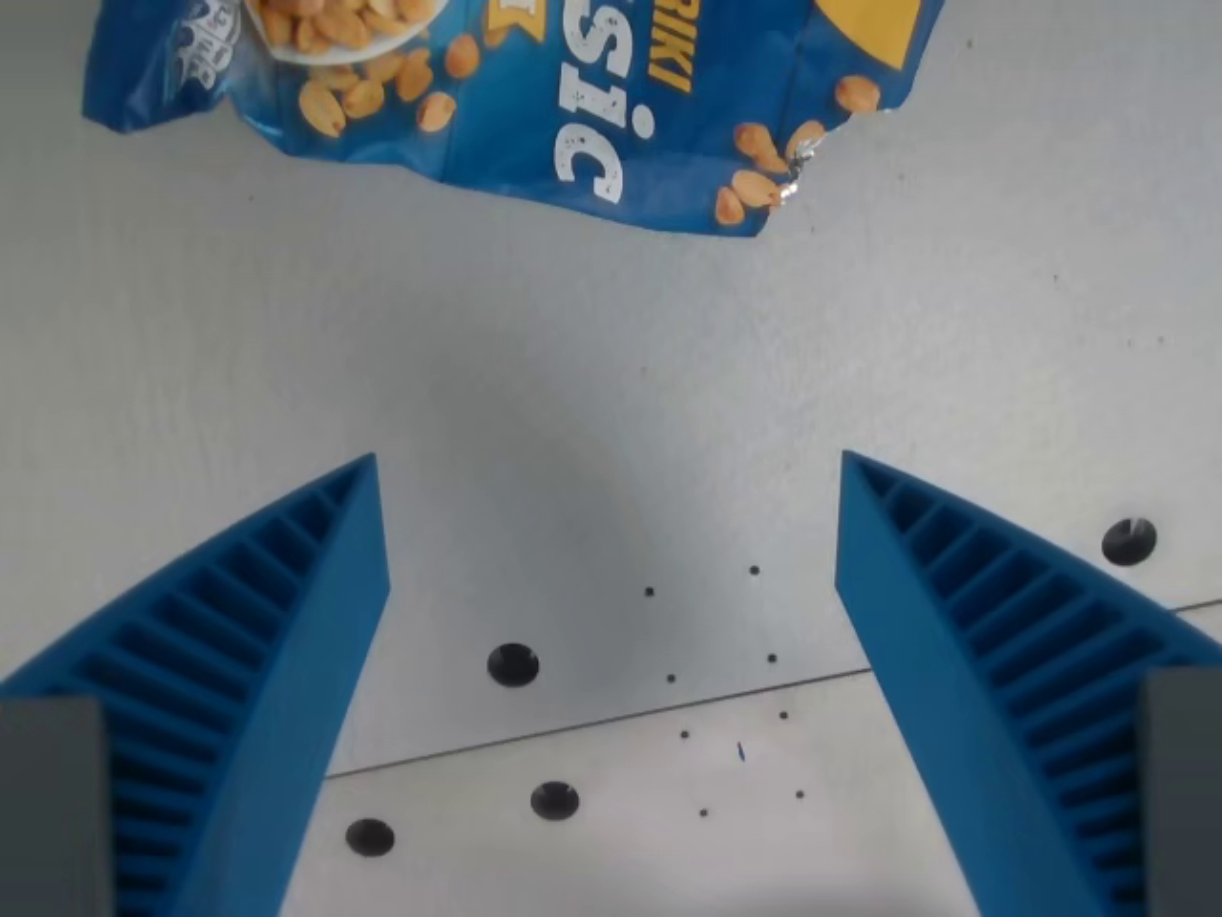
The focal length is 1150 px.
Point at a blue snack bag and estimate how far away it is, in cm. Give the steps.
Position in the image: (676, 115)
Endpoints: (88, 117), (846, 117)
Span in pixels = 846 − 88 = 758 px
Real span ≈ 18.9 cm
Depth = focal length × real span / span in pixels = 1150 × 18.9 / 758 = 28.7 cm
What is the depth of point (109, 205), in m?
0.33
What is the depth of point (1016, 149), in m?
0.33
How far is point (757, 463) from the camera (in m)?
0.37
